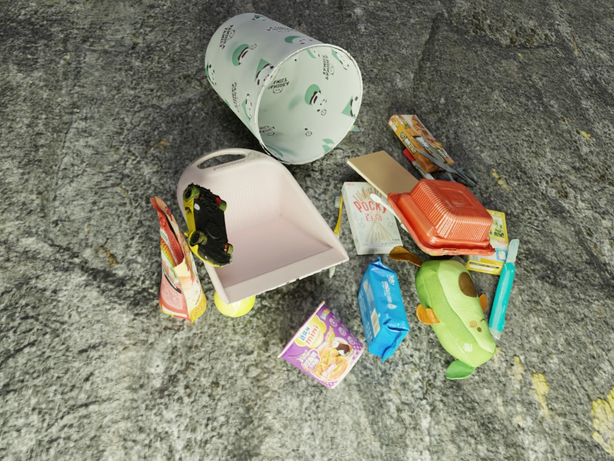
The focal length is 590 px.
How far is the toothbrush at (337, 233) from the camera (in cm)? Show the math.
Edge pixels: (340, 196), (331, 277)
Real size across the view ~ 15.2 cm
Apparent size = sqrt((340 - 331)**2 + (277 - 196)**2) = 81 px
Depth = focal length * real size / apparent size = 590 * 15.2 / 81 = 110.7 cm
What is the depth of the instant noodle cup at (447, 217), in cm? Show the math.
Edge pixels: (397, 215), (491, 216)
Real size across the view ~ 17.1 cm
Apparent size = sqrt((491 - 397)**2 + (216 - 215)**2) = 94 px
Depth = focal length * real size / apparent size = 590 * 17.1 / 94 = 107.3 cm
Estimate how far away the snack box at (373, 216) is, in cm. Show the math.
Edge pixels: (360, 182), (380, 254)
Real size across the view ~ 14.4 cm
Apparent size = sqrt((380 - 360)**2 + (254 - 182)**2) = 75 px
Depth = focal length * real size / apparent size = 590 * 14.4 / 75 = 113.3 cm
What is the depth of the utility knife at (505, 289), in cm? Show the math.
Edge pixels: (516, 238), (495, 340)
Real size across the view ~ 19.1 cm
Apparent size = sqrt((516 - 495)**2 + (340 - 238)**2) = 104 px
Depth = focal length * real size / apparent size = 590 * 19.1 / 104 = 108.4 cm
